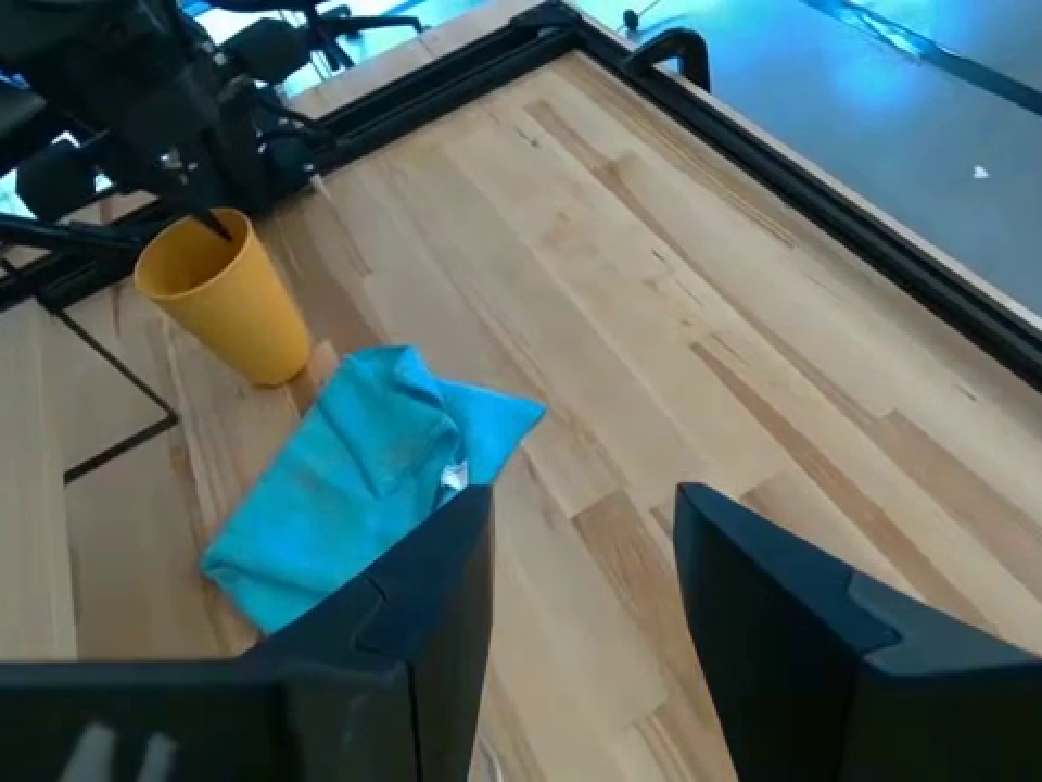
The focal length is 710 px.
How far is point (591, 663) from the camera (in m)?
0.39
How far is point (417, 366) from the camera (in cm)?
50.6
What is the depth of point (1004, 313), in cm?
44.6
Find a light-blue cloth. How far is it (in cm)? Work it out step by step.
Pixel: (404, 435)
Endpoints: (261, 626), (446, 382)
Size in the image = √((446 − 261)² + (626 − 382)²) = 306 px
Real size ≈ 19.7 cm
Depth = focal length × real size ÷ size in the image = 710 × 19.7 ÷ 306 = 45.7 cm
